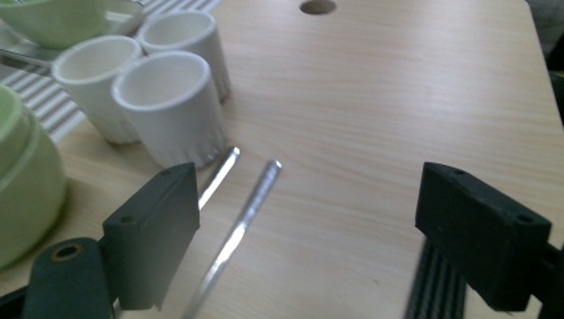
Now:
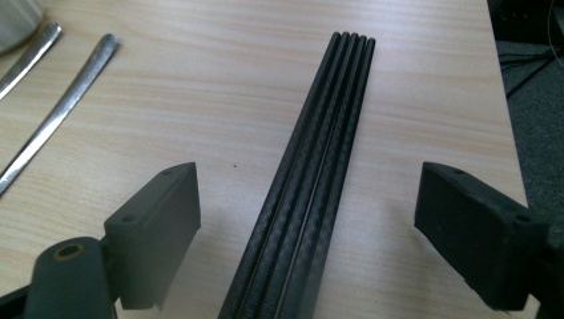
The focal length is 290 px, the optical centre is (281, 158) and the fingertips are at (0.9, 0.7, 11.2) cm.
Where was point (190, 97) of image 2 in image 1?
[335, 218]
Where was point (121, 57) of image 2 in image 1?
[282, 178]
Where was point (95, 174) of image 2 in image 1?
[275, 274]
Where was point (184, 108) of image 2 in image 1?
[331, 227]
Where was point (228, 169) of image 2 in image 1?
[371, 284]
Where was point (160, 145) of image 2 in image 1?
[317, 256]
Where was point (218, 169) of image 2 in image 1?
[363, 283]
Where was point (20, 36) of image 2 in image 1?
[214, 154]
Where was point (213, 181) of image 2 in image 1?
[360, 292]
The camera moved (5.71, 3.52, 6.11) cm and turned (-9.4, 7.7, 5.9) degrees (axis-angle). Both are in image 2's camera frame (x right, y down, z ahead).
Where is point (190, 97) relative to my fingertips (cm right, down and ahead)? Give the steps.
Match in image 1: (335, 218)
Lens distortion: small
With the camera's turn undone = (335, 218) rotated by (9.4, -7.7, -5.9) degrees = (298, 165)
Parallax in x = 298 - 190 = 108 px
Pixels from centre = 298 - 281 = 17 px
Depth = (focal length * move right - pixels from centre * move ahead) / parallax = (290 * 5.71 - 17 * 6.11) / 108 = (1655.9 - 103.87) / 108 = 1552.03 / 108 = 14.4 cm
Right of the camera = (x - centre x) * depth / focal length = (190 - 281) * 14.4 / 290 = -4.5 cm
Down from the camera = (y - centre y) * depth / focal length = (97 - 158) * 14.4 / 290 = -3.0 cm
From the fingertips = (right, down, depth) - fingertips = (-4.5, -3.0, 14.4) - (0.9, 0.7, 11.2) = (-5.4, -3.7, 3.2) cm
Between the fingers? no
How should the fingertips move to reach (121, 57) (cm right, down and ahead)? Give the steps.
Match in image 1: (282, 178)
Lens distortion: small
With the camera's turn undone = (282, 178) rotated by (9.4, -7.7, -5.9) degrees = (242, 132)
Parallax in x = 242 - 121 = 121 px
Pixels from centre = 242 - 281 = -39 px
Depth = (focal length * move right - pixels from centre * move ahead) / parallax = (290 * 5.71 - (-39) * 6.11) / 121 = (1655.9 - (-238.29)) / 121 = 1894.19 / 121 = 15.7 cm
Right of the camera = (x - centre x) * depth / focal length = (121 - 281) * 15.7 / 290 = -8.7 cm
Down from the camera = (y - centre y) * depth / focal length = (57 - 158) * 15.7 / 290 = -5.5 cm
From the fingertips = (right, down, depth) - fingertips = (-8.7, -5.5, 15.7) - (0.9, 0.7, 11.2) = (-9.6, -6.2, 4.5) cm
Between the fingers? no
